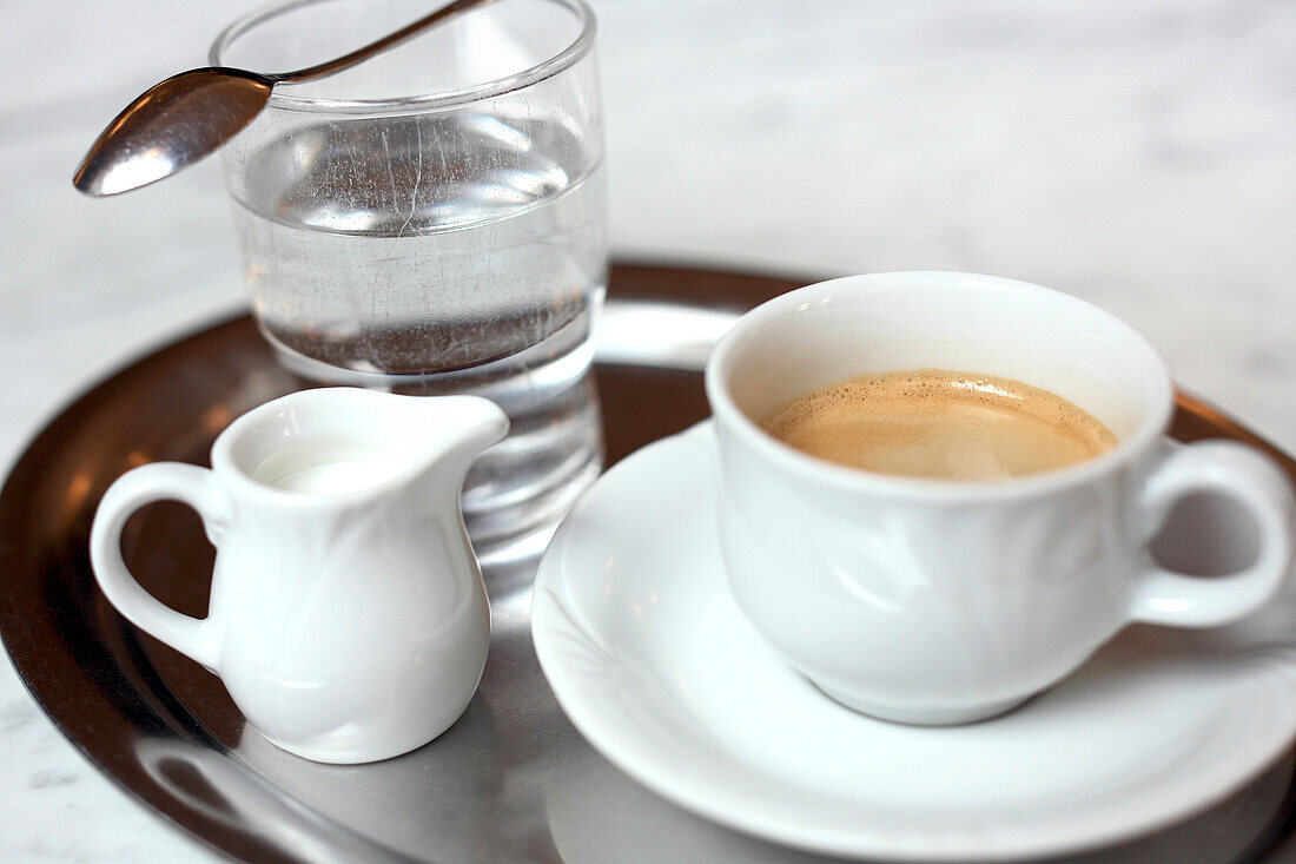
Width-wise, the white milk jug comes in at 6.5 cm.
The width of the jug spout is 1.5 cm.
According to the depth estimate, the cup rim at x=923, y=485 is 34.7 cm from the camera.
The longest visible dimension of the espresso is 6.4 cm.
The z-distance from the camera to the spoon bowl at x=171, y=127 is 40.6 cm.
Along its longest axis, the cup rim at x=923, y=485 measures 7.5 cm.
